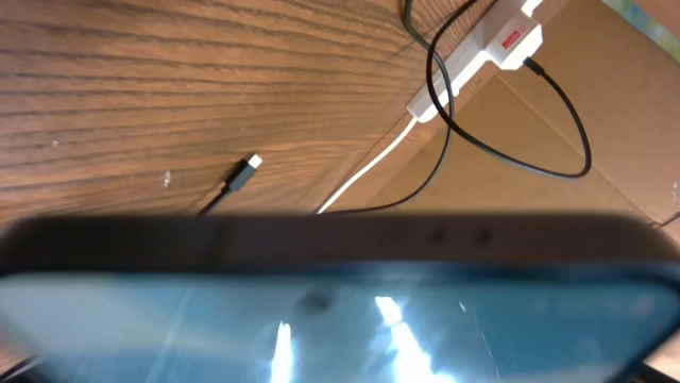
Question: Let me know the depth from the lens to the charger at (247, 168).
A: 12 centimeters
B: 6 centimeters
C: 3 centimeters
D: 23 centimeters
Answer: D: 23 centimeters

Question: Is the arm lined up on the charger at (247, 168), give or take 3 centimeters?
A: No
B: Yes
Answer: A: No

